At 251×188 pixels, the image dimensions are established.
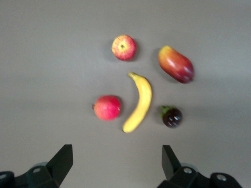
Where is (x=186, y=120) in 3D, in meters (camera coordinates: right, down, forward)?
(0.188, 0.079, 0.481)

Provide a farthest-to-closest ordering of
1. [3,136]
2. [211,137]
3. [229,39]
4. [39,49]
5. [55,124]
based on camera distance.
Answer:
1. [3,136]
2. [55,124]
3. [39,49]
4. [211,137]
5. [229,39]

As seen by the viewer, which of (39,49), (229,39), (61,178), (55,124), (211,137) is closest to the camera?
(61,178)

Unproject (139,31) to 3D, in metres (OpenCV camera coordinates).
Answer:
(0.038, -0.195, 0.459)

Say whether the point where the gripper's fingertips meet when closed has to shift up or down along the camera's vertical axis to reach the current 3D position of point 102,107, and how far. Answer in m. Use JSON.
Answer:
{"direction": "up", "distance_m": 0.028}

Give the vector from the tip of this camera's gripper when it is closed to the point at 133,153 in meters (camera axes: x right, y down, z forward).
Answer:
(0.035, 0.138, 0.359)

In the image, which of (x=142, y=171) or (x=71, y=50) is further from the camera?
(x=142, y=171)

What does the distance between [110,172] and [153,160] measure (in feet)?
0.535

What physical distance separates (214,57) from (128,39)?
26.0 cm

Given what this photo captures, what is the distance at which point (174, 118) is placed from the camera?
433mm

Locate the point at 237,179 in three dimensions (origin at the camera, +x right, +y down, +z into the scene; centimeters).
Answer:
(35.7, 27.1, 48.7)

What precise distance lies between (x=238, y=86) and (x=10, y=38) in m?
0.752

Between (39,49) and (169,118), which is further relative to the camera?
(39,49)

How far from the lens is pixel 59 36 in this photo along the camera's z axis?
494mm

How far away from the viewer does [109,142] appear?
1.735ft

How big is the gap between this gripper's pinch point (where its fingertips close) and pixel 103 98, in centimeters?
30.0

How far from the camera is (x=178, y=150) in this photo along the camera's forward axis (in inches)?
19.66

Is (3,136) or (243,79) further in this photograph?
(3,136)

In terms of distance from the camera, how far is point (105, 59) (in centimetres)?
48.6

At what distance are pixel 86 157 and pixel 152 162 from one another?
239 millimetres

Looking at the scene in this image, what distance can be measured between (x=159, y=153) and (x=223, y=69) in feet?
1.077

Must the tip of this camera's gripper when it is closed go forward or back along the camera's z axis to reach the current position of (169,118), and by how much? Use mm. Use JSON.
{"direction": "forward", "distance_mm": 271}

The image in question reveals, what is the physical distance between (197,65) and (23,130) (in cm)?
64.8

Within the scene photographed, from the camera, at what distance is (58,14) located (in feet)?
1.584

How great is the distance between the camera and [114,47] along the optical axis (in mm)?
415

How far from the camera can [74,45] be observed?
49.2cm

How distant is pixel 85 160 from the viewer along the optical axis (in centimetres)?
55.3
